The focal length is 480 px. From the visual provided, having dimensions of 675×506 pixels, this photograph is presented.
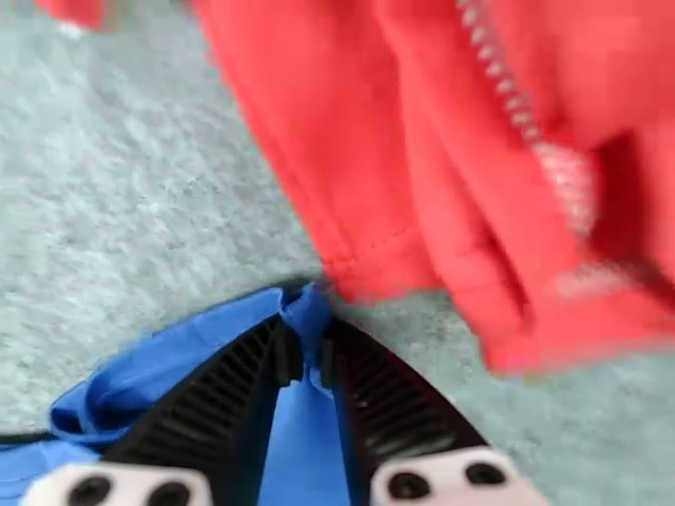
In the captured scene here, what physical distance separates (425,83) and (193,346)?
4.04 inches

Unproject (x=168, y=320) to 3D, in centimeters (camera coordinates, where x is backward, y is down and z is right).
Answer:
(-14.1, 2.1, -4.6)

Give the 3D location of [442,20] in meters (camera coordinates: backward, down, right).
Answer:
(-0.067, -0.032, 0.016)

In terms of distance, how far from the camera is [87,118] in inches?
4.09

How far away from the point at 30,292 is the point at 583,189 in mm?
145

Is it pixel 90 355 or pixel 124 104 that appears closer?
pixel 124 104

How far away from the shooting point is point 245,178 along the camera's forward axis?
10.9 cm

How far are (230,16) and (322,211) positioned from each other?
0.133ft

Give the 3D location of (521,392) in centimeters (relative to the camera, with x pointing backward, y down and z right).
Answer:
(-14.4, 4.3, 5.9)

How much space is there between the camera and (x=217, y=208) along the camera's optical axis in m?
0.115

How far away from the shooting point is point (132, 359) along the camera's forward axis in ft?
0.481

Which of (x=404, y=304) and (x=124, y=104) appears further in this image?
(x=404, y=304)

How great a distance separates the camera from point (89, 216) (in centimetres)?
12.1

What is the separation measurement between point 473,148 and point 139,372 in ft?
0.403

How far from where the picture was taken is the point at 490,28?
6.6 centimetres

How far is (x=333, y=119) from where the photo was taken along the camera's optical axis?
0.291 feet

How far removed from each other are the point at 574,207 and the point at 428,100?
29 mm

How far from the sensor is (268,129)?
0.296ft

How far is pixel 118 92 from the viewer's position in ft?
0.325

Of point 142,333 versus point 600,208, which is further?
point 142,333

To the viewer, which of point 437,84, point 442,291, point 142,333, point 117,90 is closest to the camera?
point 437,84

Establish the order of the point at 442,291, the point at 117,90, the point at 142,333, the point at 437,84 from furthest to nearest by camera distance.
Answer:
1. the point at 142,333
2. the point at 442,291
3. the point at 117,90
4. the point at 437,84

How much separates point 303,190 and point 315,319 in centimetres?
4.0
